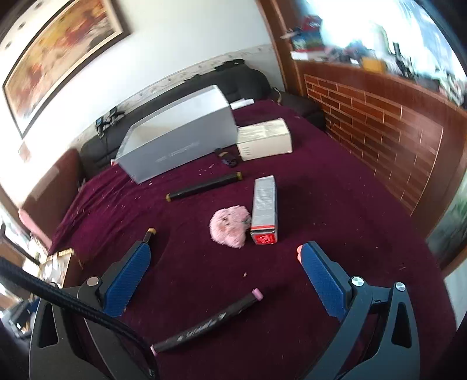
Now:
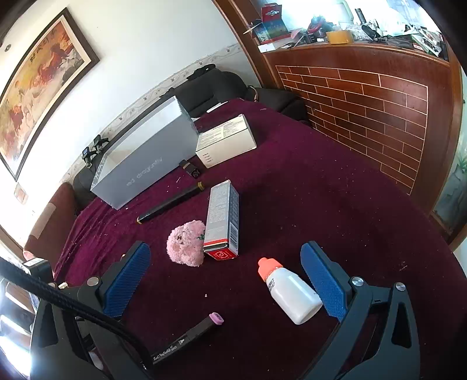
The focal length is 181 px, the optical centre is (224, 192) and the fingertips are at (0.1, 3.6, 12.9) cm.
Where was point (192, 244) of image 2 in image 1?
[238, 226]
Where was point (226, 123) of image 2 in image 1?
[266, 123]
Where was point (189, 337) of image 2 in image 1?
[231, 312]
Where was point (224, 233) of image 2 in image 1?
[271, 220]
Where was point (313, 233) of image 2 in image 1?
[338, 232]
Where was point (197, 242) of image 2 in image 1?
[241, 225]
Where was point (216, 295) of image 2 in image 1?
[256, 274]
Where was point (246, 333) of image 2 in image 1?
[283, 309]
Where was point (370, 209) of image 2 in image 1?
[382, 222]
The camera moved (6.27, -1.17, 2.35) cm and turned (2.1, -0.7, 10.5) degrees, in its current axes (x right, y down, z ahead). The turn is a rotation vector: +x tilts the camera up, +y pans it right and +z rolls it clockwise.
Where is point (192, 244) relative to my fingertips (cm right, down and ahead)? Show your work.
Match in image 1: (238, 226)
Lens distortion: small
Without the rotation = (238, 226) rotated by (-2.1, 0.7, -10.5) degrees = (247, 230)
Shift in x = 247 - 192 = 55 px
Pixels from centre = 247 - 224 = 23 px
Depth = (focal length · move right - pixels from centre · move ahead) / shift = (181 · 6.27 - 23 · 2.35) / 55 = (1134.87 - 54.05) / 55 = 1080.82 / 55 = 19.7 cm
Right of the camera ≈ -3.6 cm
Down from the camera ≈ 5.8 cm
Offset = (right, down, depth) - fingertips = (-3.6, 5.8, 19.7) - (0.1, 3.6, 12.9) = (-3.7, 2.2, 6.8) cm
Between the fingers? no
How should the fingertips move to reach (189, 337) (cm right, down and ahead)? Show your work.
Match in image 1: (231, 312)
Lens distortion: too large to triangulate
Depth ≈ 12.4 cm
Right of the camera ≈ -3.2 cm
Down from the camera ≈ 13.3 cm
Offset = (right, down, depth) - fingertips = (-3.2, 13.3, 12.4) - (0.1, 3.6, 12.9) = (-3.3, 9.7, -0.5) cm
Between the fingers? no
